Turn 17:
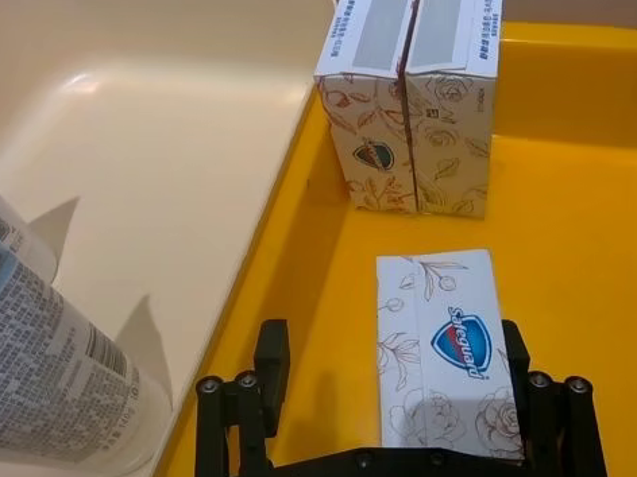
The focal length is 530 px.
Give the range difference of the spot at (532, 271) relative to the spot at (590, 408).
12.8 centimetres
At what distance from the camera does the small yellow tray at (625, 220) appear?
26.2 centimetres
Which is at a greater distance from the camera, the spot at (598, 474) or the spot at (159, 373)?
the spot at (159, 373)
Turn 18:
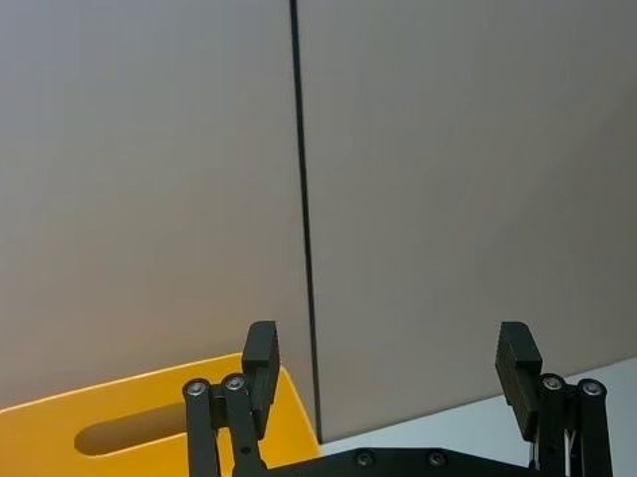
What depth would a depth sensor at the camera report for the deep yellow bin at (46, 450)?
35.0 centimetres
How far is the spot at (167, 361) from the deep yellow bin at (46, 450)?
9.1 centimetres
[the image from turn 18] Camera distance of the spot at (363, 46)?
28.7 centimetres
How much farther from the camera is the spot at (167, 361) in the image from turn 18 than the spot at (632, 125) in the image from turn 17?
9.3 centimetres
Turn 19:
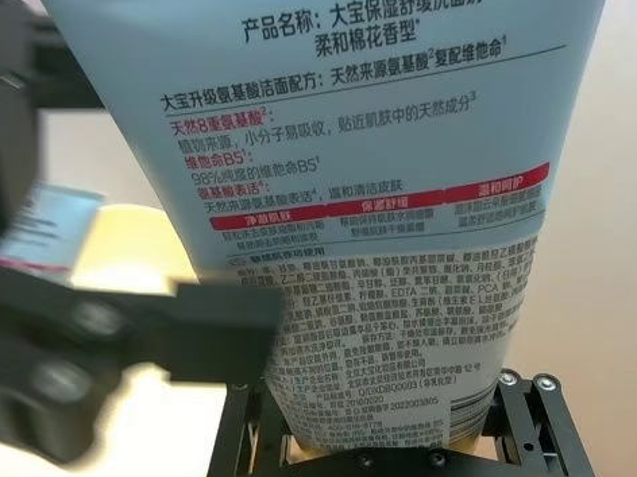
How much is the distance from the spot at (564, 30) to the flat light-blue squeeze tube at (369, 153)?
2.8 centimetres
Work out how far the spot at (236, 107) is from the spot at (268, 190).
1.3 centimetres
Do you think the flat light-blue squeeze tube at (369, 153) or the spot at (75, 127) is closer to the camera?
the flat light-blue squeeze tube at (369, 153)
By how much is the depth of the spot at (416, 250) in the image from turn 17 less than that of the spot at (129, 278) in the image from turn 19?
25.4 centimetres
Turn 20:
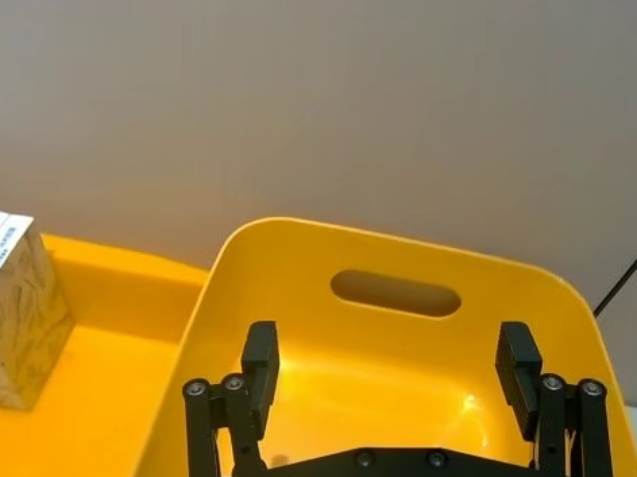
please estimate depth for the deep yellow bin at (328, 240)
29.6 centimetres
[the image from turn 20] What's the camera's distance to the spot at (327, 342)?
35.6 centimetres
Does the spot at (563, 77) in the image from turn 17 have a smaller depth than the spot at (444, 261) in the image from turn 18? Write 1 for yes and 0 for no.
1
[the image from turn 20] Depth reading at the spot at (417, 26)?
21.8 centimetres
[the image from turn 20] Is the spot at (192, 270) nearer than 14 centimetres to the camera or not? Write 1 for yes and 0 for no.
0
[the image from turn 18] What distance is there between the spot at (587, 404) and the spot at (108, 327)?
28.6 centimetres
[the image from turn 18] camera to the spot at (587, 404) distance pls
13.2 centimetres
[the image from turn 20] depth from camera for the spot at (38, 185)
32.7 centimetres
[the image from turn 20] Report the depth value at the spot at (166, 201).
31.7 centimetres
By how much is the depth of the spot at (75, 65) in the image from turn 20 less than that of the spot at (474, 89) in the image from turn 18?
5.3 centimetres
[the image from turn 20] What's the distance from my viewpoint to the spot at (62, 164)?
31.2 centimetres
